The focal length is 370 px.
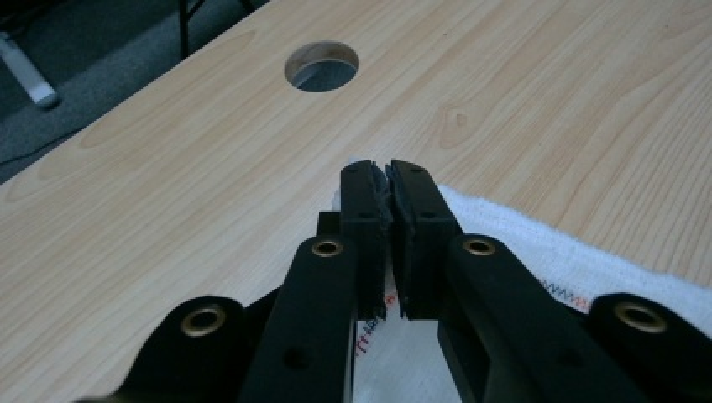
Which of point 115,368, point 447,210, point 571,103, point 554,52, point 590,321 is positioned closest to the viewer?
point 590,321

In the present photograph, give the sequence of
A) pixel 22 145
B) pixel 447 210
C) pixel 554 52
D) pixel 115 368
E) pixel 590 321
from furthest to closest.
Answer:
pixel 22 145
pixel 554 52
pixel 115 368
pixel 447 210
pixel 590 321

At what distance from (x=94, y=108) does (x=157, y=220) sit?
130.7 centimetres

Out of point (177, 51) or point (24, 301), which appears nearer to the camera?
point (24, 301)

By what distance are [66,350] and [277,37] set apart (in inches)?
8.75

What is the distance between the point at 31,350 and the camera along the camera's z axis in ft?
0.539

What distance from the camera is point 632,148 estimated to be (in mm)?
193

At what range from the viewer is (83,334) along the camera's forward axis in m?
0.166

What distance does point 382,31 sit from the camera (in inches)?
10.06

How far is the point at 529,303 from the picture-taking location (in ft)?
0.201

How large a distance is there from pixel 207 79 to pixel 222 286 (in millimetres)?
147

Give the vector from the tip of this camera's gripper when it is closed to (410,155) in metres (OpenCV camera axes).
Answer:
(0.025, -0.021, 0.093)

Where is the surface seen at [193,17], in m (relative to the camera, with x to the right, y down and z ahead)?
(-0.602, -0.684, 1.342)

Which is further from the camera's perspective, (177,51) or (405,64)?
(177,51)

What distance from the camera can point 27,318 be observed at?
172mm

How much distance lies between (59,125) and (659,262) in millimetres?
1524

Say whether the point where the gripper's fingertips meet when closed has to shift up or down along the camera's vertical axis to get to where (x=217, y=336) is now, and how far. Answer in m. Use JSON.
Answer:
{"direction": "down", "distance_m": 0.026}

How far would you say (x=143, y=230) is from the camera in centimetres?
19.1

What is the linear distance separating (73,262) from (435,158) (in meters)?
0.196

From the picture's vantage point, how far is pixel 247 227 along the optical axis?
18.6 centimetres

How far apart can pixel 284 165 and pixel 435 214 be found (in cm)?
13.4

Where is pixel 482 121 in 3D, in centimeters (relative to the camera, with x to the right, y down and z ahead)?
(7.2, -4.6, 20.8)

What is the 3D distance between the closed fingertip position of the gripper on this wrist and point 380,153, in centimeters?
9.8

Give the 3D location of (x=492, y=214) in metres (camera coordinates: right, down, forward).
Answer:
(0.067, 0.006, 0.179)

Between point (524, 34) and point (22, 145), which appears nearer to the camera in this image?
point (524, 34)

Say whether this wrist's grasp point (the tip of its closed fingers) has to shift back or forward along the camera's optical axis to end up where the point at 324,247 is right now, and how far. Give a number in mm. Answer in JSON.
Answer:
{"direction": "back", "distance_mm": 30}

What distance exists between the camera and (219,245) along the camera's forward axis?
0.183 m
